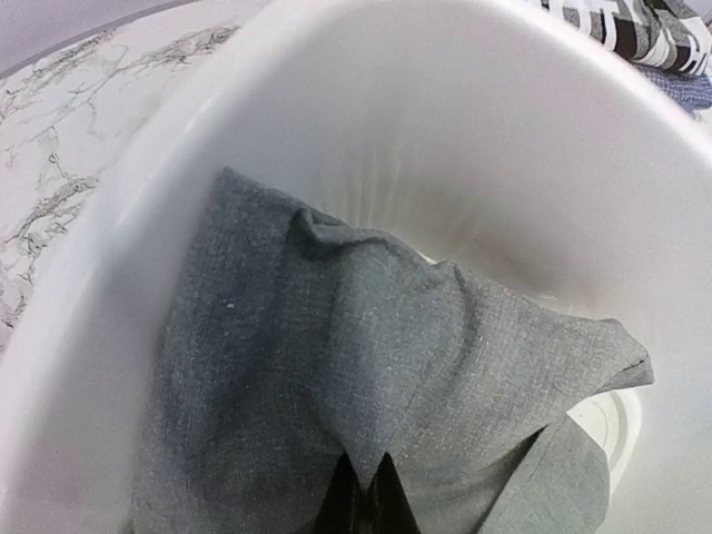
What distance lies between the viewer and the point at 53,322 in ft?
0.663

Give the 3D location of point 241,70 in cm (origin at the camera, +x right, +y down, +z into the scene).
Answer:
(-9.5, -15.9, 25.4)

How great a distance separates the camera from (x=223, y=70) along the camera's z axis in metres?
0.253

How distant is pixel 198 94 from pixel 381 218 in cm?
17.2

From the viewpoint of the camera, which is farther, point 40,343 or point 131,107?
point 131,107

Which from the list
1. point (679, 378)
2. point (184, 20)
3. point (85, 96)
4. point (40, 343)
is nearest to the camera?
point (40, 343)

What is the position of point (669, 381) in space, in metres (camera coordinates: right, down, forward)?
(0.240, 0.084, 0.219)

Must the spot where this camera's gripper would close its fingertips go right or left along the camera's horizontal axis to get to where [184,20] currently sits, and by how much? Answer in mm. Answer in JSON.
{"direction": "left", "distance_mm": 166}

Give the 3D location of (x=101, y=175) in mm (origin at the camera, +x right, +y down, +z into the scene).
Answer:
(-196, -74, 228)

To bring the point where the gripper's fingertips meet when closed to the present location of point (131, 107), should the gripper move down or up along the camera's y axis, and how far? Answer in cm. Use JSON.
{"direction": "up", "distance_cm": 18.7}

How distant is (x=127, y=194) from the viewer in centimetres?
22.6

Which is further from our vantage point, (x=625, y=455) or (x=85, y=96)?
(x=85, y=96)

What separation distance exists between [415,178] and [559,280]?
0.121 meters

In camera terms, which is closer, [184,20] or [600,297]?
[600,297]

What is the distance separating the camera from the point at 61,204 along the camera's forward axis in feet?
0.724

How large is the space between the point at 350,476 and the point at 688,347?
29.8 centimetres

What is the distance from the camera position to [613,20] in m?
0.164

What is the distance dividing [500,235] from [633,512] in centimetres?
24.1

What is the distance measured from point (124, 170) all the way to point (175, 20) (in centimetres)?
16.5

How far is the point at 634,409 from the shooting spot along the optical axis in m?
0.216

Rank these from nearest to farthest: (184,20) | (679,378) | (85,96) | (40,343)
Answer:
(40,343), (679,378), (85,96), (184,20)

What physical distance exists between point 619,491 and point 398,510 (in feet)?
0.838

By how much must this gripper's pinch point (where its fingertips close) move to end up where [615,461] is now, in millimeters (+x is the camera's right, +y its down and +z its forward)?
(183, 83, 115)

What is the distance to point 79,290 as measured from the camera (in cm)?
20.9

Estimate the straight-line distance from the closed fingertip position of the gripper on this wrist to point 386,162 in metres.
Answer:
0.196

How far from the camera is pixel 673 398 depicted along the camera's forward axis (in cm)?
21.6

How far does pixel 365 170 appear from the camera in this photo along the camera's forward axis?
239 mm
